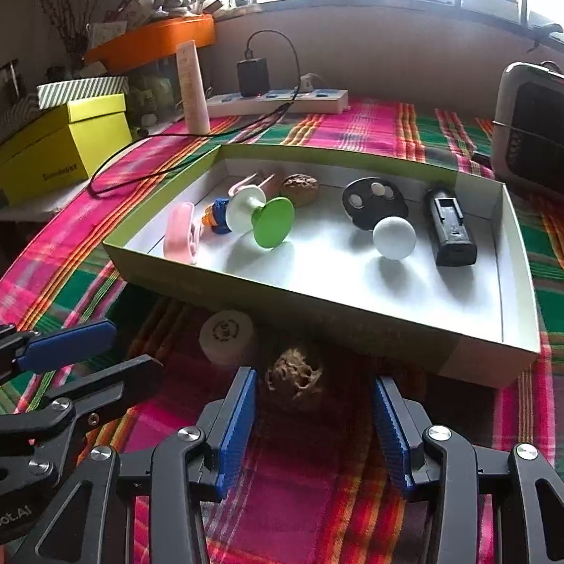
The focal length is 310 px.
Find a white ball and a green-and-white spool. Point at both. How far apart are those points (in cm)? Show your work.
White ball: pixel (395, 239), depth ≈ 16.8 cm
Green-and-white spool: pixel (266, 214), depth ≈ 17.3 cm
Difference in the image plane ≈ 7.6 cm
Depth difference = 17.3 - 16.8 = 0.5 cm
Distance = √(difference in the image plane² + depth difference²) = √(7.6² + 0.5²) = 7.6 cm
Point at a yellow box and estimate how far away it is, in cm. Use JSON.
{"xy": [65, 155], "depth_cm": 30.3}
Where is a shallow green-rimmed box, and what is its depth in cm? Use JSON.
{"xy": [323, 308], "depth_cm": 12.3}
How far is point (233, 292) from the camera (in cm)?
13.9
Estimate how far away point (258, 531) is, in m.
0.094
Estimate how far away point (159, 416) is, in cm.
12.7
